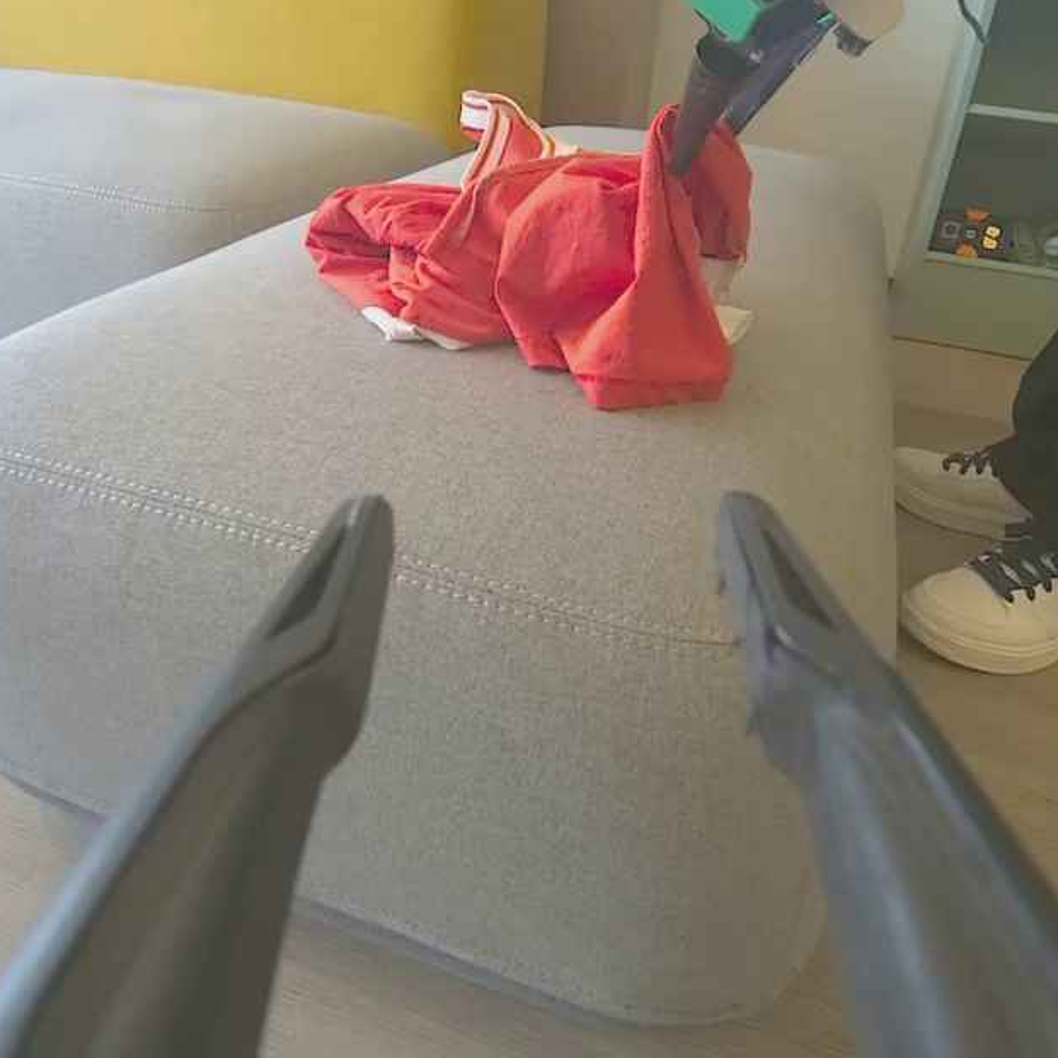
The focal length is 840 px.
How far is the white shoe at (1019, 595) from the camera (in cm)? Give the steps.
Actual size ≈ 12.6 cm
Edge pixels: (1007, 544), (1038, 668)
Size in the image = √((1038 - 1007)² + (668 - 544)²) = 128 px
Depth = focal length · actual size / size in the image = 840 · 12.6 / 128 = 82.7 cm
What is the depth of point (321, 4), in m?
1.249
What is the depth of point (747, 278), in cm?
64.2
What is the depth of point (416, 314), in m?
0.474
